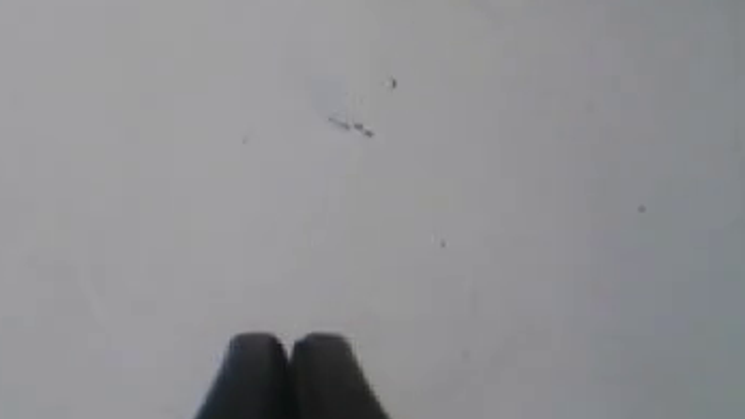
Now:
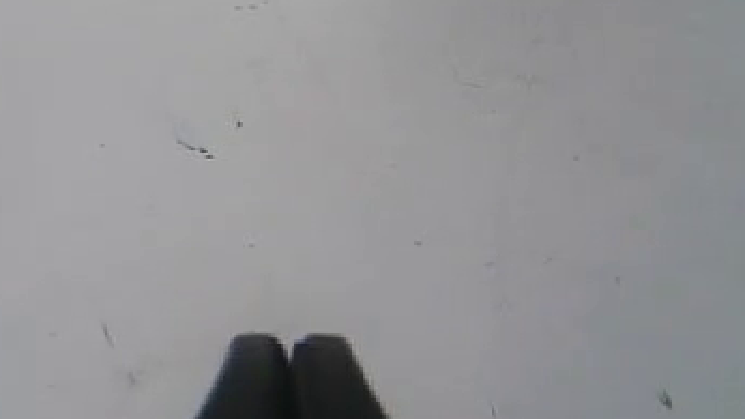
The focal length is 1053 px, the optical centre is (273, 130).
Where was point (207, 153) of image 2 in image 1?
[363, 127]
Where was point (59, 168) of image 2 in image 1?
[202, 176]
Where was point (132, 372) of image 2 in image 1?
out of view
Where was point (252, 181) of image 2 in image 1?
[423, 155]
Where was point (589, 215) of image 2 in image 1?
out of view
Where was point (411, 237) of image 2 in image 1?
[631, 201]
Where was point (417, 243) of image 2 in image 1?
[641, 209]
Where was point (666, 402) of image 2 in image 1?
out of view
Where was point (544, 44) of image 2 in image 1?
out of view
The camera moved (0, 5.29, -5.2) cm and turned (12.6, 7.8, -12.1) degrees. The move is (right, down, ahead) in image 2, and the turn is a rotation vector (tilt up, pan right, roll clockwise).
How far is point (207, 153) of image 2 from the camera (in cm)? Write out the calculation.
Match in image 1: (363, 127)
Lens distortion: small
Without the rotation = (363, 127) rotated by (-12.6, -7.8, 12.1) degrees = (194, 365)
Parallax in y = 365 - 153 = 212 px
Pixels from centre = 365 - 130 = 235 px
Depth = (focal length * move down - pixels from centre * move ahead) / parallax = (1053 * 5.29 - 235 * (-5.2)) / 212 = (5570.37 - (-1222)) / 212 = 6792.37 / 212 = 32.0 cm
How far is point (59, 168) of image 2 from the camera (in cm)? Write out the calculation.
Match in image 1: (202, 176)
Lens distortion: small
Without the rotation = (202, 176) rotated by (-12.6, -7.8, 12.1) degrees = (18, 383)
Parallax in y = 383 - 168 = 215 px
Pixels from centre = 383 - 130 = 253 px
Depth = (focal length * move down - pixels from centre * move ahead) / parallax = (1053 * 5.29 - 253 * (-5.2)) / 215 = (5570.37 - (-1315.6)) / 215 = 6885.97 / 215 = 32.0 cm
